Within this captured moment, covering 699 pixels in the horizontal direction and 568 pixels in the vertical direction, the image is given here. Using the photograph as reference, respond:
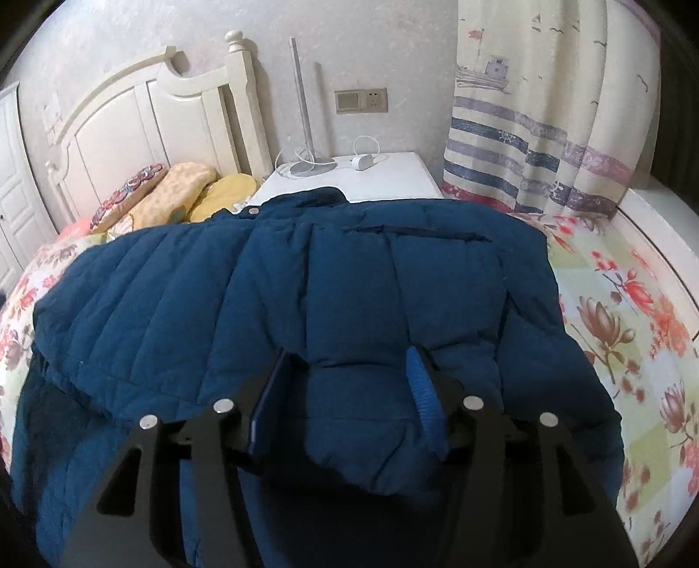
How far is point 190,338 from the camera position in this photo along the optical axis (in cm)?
11.8

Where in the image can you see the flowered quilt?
(621, 315)

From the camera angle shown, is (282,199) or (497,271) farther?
(282,199)

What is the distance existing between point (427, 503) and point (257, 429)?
65mm

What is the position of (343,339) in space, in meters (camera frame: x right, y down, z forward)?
(-0.002, 0.023, 0.118)

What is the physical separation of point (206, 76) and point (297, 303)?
0.996m

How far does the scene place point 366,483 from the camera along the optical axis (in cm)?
7.7

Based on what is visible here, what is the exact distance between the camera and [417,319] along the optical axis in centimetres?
12.1

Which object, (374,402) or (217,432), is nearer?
(217,432)

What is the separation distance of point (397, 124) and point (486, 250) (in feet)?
2.838

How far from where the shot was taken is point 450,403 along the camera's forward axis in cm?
7.4

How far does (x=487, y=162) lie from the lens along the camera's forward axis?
546 millimetres

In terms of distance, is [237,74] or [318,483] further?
[237,74]

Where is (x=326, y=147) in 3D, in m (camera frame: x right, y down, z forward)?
(-0.082, -0.505, 0.878)

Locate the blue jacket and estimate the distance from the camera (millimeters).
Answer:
(350, 280), 136 millimeters

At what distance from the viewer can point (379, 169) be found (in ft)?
2.466

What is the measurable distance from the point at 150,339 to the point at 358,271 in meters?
0.121

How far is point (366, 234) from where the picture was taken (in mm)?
159

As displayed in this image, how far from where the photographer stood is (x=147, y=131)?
28.93 inches
